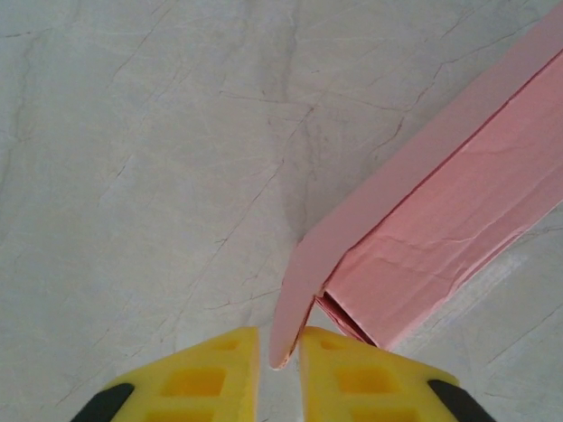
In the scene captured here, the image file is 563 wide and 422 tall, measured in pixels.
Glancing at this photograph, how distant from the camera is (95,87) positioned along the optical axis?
22.5 cm

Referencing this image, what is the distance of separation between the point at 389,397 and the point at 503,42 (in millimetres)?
231

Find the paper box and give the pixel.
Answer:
[444, 219]

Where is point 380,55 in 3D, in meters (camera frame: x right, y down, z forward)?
(0.061, -0.095, 0.216)

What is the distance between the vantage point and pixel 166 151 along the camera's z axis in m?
0.222

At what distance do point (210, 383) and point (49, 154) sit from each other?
21.8 centimetres

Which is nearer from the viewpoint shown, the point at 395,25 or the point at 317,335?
the point at 317,335

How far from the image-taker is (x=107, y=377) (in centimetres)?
22.4

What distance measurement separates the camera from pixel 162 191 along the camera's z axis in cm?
22.3

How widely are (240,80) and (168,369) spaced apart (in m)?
0.188

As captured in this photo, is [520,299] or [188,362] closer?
[188,362]

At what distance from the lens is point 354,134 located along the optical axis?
0.711 ft

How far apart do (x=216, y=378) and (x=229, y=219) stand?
0.153m

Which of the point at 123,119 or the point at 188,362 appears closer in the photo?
the point at 188,362

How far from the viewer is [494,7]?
0.212m

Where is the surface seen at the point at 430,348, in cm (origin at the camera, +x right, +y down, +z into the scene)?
(9.0, 8.3, 21.4)

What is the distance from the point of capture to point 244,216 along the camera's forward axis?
0.220 meters

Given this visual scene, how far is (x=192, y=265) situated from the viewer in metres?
0.222
